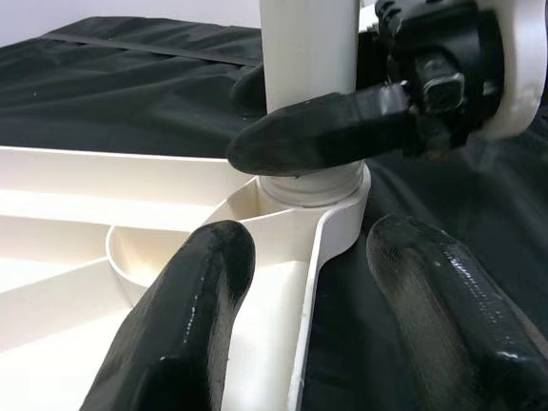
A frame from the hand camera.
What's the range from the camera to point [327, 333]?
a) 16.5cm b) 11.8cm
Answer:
a) 16.5cm
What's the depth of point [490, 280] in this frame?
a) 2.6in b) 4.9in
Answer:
a) 2.6in
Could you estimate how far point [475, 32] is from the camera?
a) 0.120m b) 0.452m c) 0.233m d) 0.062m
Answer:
a) 0.120m
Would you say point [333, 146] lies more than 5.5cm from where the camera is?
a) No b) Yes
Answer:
b) Yes
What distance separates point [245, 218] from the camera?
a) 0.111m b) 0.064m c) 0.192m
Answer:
c) 0.192m
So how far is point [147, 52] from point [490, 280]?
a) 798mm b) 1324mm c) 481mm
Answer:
c) 481mm
